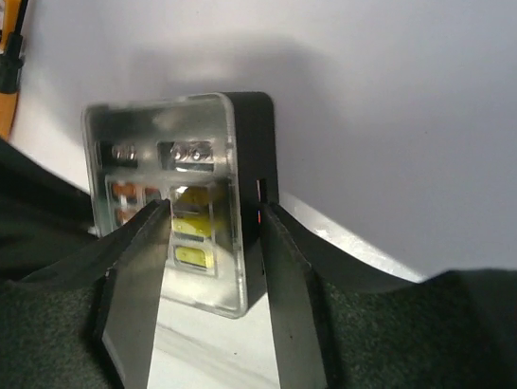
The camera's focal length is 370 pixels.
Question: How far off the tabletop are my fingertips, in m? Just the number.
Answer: 0.031

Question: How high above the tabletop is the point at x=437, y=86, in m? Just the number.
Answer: 0.000

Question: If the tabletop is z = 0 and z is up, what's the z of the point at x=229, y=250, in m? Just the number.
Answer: 0.035

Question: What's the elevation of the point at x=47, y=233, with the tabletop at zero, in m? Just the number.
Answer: 0.068

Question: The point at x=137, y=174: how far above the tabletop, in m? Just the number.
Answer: 0.038

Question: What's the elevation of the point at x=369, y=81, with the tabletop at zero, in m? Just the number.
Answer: 0.000

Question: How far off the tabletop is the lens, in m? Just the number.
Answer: 0.144

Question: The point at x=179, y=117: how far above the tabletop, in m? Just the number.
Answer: 0.036

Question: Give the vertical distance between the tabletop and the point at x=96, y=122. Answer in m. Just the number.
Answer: 0.039

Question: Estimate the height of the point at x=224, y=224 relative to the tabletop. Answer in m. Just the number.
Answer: 0.035

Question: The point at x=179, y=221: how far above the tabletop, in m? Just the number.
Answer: 0.037

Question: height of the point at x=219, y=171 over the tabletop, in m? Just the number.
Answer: 0.036

